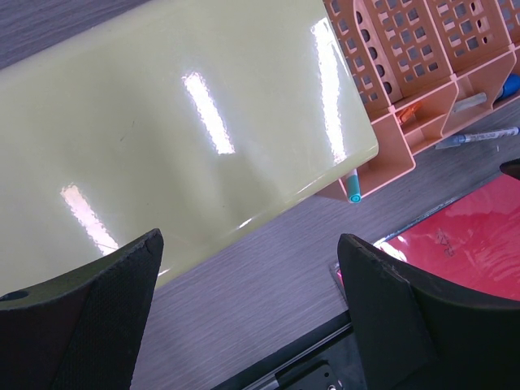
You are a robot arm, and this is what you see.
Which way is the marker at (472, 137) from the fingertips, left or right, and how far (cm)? 29.2 cm right
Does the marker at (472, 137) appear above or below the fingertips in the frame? above
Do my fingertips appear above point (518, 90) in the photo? no
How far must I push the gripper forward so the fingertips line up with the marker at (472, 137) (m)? 0.251 m
